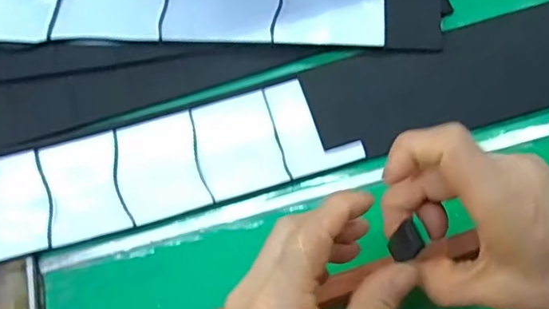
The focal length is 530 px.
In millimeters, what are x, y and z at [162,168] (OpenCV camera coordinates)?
(-91, 13, 449)

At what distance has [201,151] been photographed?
0.451 meters

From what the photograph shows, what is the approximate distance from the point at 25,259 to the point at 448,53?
15.19 inches

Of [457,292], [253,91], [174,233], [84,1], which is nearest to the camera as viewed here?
[457,292]

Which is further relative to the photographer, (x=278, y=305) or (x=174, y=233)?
(x=174, y=233)

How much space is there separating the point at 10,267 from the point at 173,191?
135mm

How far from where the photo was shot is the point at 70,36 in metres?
0.503

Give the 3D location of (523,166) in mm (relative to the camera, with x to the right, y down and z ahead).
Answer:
(105, 5, 216)

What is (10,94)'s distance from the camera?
0.484m

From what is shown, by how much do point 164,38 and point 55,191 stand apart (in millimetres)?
159

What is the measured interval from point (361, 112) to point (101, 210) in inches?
8.89

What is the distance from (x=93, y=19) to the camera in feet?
1.669

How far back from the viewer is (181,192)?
439 mm

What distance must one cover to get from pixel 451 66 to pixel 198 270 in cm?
27.4

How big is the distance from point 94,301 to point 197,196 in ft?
0.364

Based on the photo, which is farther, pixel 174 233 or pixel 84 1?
pixel 84 1

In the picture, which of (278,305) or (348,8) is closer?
(278,305)

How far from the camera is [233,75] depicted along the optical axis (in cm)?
48.2

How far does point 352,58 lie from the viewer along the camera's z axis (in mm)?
472

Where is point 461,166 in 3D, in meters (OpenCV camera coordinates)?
(0.075, 0.005, 0.208)

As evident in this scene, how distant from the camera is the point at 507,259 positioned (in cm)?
21.3

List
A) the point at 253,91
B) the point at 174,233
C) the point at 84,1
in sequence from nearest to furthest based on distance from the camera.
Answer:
the point at 174,233, the point at 253,91, the point at 84,1

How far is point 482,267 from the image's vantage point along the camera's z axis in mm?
222
